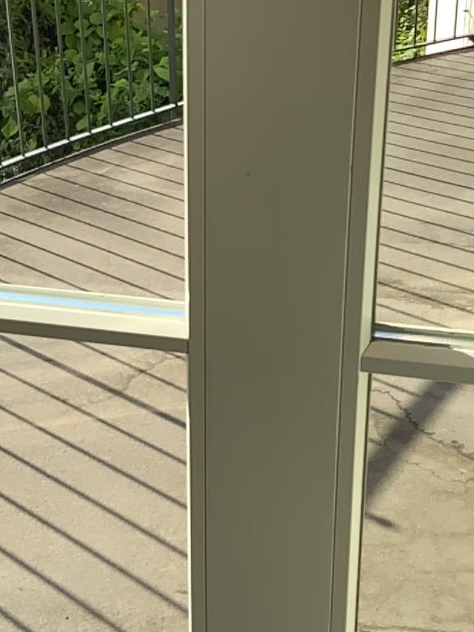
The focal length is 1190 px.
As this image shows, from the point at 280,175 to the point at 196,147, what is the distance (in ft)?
0.25

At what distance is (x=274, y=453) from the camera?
1.15m

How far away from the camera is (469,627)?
2.19 metres

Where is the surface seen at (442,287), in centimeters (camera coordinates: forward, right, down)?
(243, 41, -6)

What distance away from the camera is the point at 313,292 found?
3.52ft

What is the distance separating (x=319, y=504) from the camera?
1.17 metres

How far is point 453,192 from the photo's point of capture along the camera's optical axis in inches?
93.3

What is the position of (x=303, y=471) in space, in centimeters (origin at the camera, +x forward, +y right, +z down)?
(116, 6, 15)

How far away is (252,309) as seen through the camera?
109 centimetres

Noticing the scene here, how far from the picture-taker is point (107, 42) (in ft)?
13.4

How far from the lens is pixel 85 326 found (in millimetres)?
1175

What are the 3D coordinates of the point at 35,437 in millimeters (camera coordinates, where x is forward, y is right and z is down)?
(2637, -452, 273)

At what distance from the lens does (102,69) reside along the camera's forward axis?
412 cm
